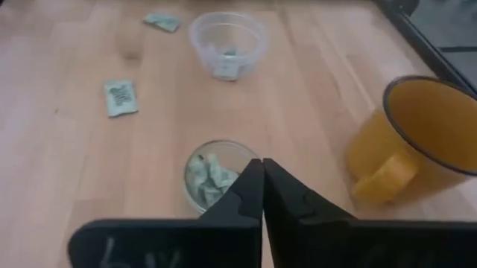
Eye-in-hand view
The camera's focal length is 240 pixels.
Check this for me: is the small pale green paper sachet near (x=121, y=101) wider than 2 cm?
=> Yes.
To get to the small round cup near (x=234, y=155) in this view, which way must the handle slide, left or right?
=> Left.
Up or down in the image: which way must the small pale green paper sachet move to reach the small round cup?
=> Down.
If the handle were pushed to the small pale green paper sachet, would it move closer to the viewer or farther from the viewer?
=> Farther.
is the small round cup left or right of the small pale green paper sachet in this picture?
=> Right.
